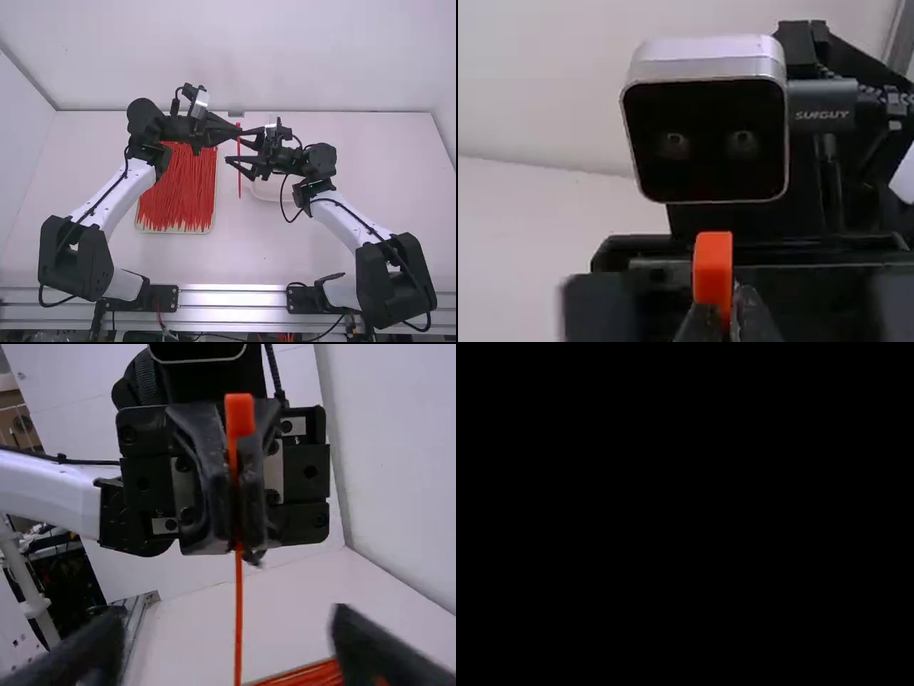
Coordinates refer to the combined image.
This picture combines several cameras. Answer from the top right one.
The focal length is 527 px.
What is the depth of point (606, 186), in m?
0.93
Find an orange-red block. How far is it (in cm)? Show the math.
Location: (712, 267)
Edges: (712, 232), (712, 306)
Size in pixels = 306 - 232 = 74 px
True size ≈ 1.1 cm
Distance from the camera = focal length * true size / size in pixels = 527 * 1.1 / 74 = 7.8 cm
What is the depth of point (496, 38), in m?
0.85
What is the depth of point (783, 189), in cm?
15.4
